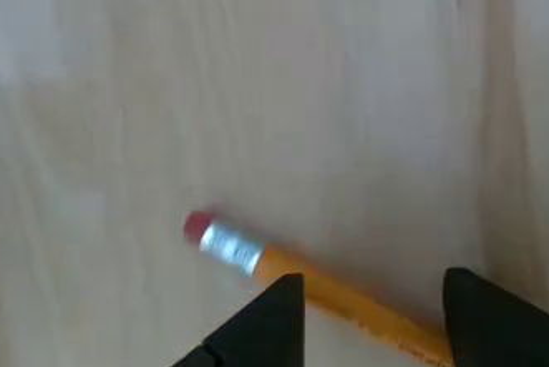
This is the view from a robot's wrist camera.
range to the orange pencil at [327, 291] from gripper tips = 2cm.
